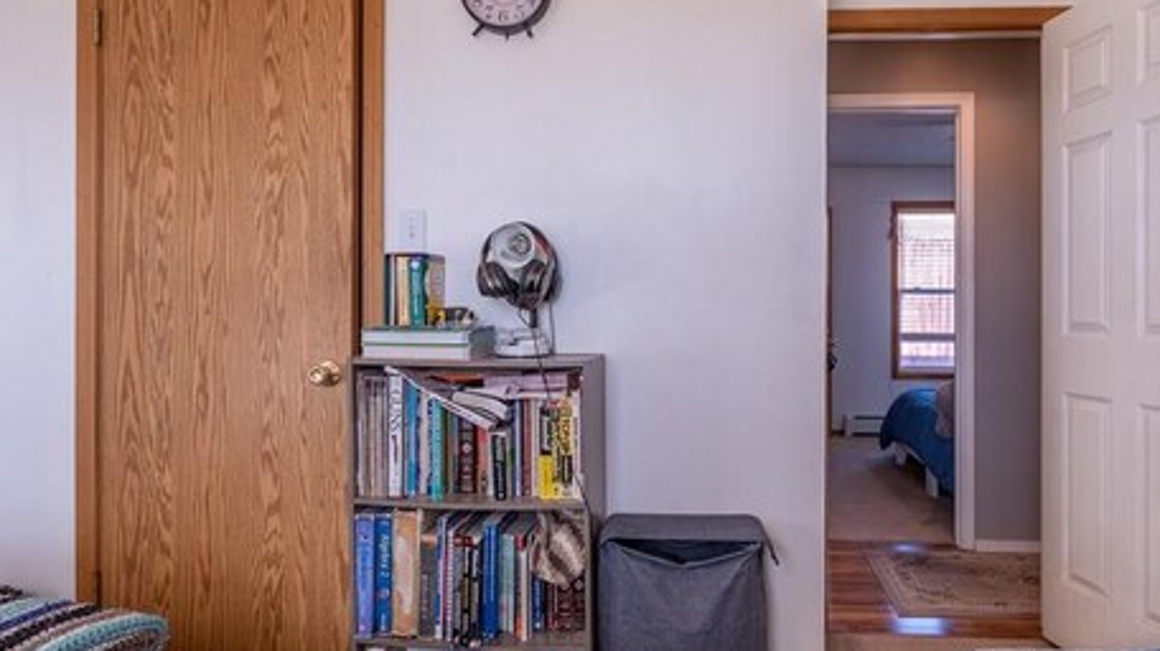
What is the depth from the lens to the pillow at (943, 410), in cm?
593.4
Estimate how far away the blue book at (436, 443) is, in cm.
237.3
